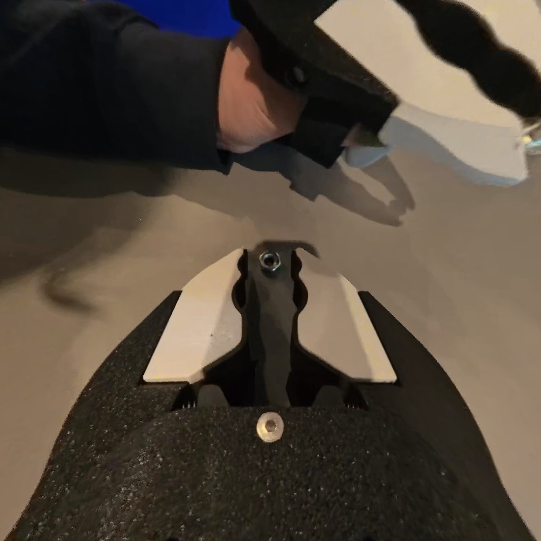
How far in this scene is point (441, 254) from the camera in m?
0.175

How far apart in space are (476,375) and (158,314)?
0.633ft

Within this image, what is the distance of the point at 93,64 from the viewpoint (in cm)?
12.8

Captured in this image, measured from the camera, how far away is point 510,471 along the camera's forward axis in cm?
13.1

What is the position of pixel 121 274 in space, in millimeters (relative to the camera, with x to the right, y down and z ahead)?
(-94, 3, 143)

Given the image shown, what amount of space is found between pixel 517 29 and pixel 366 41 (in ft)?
0.175

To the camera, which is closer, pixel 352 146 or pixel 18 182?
pixel 352 146

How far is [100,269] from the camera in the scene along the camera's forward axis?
14.3cm

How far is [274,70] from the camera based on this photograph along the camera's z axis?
86mm

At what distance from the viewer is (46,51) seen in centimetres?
12.0

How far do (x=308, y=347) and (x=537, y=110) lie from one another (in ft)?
0.387

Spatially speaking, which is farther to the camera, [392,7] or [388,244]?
[388,244]

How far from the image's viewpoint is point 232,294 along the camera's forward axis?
0.092m

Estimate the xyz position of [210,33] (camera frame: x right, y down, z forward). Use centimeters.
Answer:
(-5.7, -22.6, 21.7)

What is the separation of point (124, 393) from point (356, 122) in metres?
0.119

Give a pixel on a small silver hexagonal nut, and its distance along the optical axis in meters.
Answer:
(270, 261), 0.157 meters

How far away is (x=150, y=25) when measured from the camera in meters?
0.138
